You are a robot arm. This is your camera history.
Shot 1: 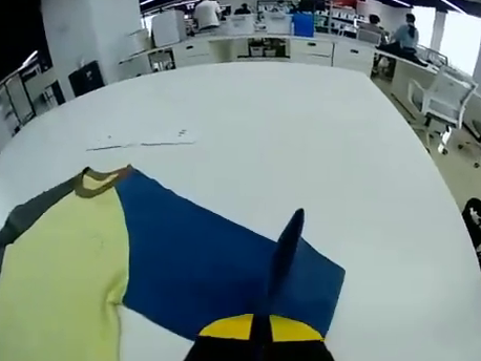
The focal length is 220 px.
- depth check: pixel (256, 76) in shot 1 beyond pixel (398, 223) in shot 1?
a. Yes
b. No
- a
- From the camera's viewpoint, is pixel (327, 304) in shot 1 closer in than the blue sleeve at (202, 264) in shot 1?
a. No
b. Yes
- b
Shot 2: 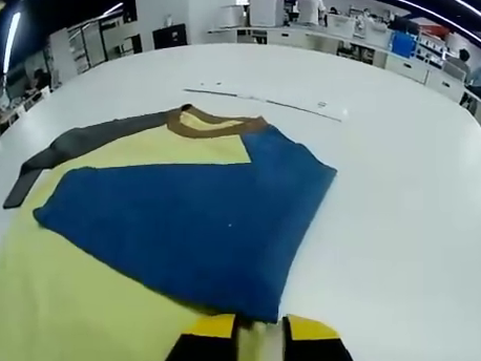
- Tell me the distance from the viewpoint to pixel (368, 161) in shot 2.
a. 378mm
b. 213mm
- b
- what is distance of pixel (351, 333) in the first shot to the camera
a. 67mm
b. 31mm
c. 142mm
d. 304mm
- c
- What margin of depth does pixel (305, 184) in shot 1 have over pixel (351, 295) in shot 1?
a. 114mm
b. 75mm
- a
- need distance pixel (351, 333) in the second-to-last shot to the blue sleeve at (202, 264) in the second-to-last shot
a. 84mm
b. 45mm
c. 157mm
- c
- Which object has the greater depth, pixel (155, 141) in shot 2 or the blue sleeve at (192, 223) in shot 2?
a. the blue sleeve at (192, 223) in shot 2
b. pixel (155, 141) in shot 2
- b
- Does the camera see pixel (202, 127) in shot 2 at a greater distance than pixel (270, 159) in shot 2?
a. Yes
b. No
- a
